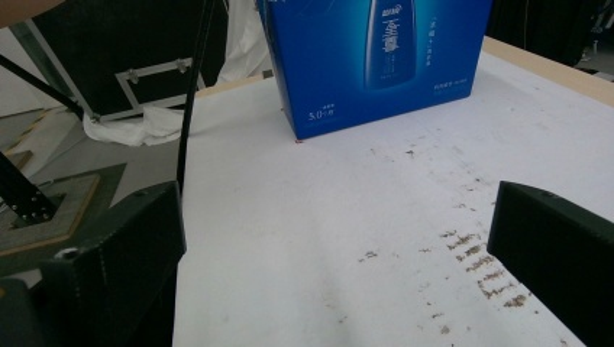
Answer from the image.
Which is further off, the spot at <62, 86> or the spot at <504, 70>? Answer in JSON.
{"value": "spot at <62, 86>"}

Checking: how far is the spot at <582, 227> from my camera right now? I need it in inches. Answer in JSON.
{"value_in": 2.6}

what depth is the spot at <568, 166> at
I need it in inches. Answer in JSON.
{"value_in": 11.8}

Find the distance between the spot at <194, 321> and the camera. I need it in inches. Answer in JSON.
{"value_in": 9.4}

